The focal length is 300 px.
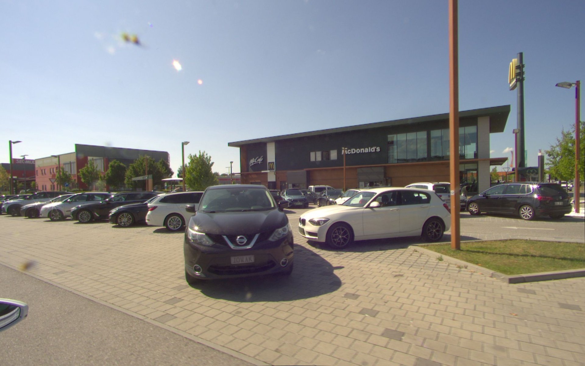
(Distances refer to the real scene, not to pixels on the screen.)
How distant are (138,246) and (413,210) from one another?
24.8 ft

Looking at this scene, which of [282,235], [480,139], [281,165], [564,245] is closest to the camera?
[282,235]

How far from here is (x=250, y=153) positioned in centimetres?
5283

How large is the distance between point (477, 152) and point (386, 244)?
32928 mm

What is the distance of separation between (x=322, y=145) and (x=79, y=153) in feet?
195

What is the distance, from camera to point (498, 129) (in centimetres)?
4192

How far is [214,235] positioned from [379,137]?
38.9 meters

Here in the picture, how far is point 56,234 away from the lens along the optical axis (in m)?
10.8

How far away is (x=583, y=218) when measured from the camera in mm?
12731

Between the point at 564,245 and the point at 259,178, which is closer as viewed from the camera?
the point at 564,245

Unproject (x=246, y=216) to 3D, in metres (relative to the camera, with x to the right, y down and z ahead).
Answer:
(-0.77, 0.44, 4.91)

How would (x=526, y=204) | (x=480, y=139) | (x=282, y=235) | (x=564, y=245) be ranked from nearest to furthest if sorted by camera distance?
(x=282, y=235) < (x=564, y=245) < (x=526, y=204) < (x=480, y=139)

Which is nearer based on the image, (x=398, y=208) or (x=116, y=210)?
(x=398, y=208)

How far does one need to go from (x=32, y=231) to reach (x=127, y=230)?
13.4 feet

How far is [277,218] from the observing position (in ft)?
16.5

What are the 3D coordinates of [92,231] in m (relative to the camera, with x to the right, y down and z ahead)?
(-7.76, 1.58, 11.61)

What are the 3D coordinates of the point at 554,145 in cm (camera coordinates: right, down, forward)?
(1925, -301, 2199)

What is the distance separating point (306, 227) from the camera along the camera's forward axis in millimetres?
7637

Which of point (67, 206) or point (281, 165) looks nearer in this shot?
point (67, 206)

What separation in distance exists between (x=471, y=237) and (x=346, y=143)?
35.2 m

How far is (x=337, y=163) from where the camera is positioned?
43.9 metres

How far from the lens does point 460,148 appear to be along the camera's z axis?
6500mm

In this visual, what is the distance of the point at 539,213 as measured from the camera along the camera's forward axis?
39.0 feet
